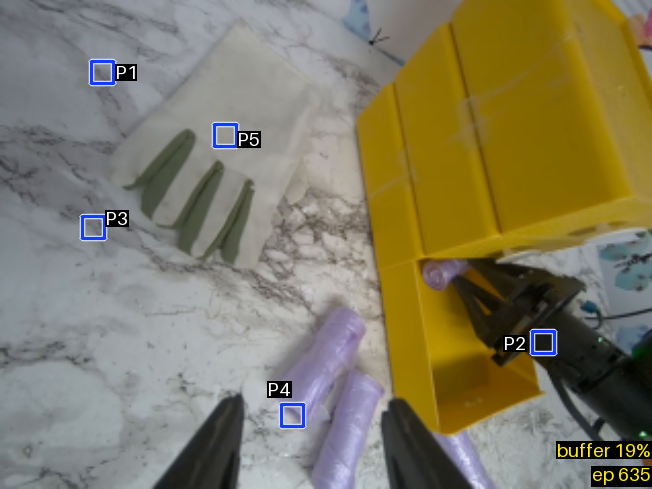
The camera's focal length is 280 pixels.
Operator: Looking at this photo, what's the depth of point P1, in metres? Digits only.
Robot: 0.252
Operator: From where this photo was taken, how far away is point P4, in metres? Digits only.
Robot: 0.247
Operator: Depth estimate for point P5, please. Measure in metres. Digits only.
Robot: 0.291
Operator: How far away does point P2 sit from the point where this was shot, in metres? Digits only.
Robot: 0.269
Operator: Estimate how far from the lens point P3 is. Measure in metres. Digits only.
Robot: 0.221
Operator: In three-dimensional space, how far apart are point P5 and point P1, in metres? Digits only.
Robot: 0.116
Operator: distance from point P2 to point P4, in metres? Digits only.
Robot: 0.235
